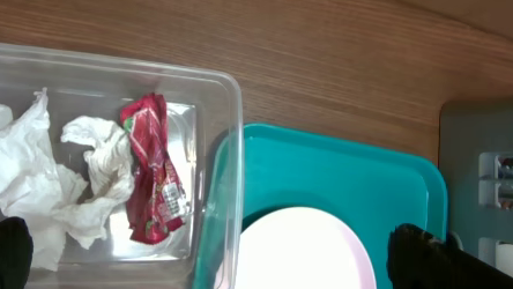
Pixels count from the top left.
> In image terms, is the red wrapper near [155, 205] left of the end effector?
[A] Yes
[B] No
A
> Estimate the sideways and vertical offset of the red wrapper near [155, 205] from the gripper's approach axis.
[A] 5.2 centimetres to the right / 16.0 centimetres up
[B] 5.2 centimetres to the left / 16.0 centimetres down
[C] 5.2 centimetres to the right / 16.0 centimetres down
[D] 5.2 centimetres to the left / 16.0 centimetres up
B
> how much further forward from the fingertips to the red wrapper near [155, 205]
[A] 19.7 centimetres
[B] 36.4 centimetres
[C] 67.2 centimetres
A
